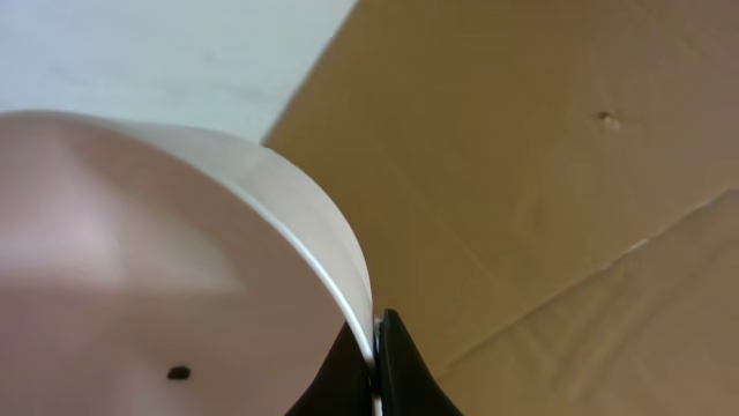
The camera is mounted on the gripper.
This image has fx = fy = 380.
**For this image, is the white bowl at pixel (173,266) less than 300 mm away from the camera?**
yes

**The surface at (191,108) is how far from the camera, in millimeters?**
386 mm

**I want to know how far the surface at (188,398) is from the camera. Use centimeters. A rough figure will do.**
14 cm

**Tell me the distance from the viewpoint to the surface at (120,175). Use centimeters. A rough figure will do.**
11 cm

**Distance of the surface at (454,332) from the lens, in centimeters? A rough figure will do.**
47 cm

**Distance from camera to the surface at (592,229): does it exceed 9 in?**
yes

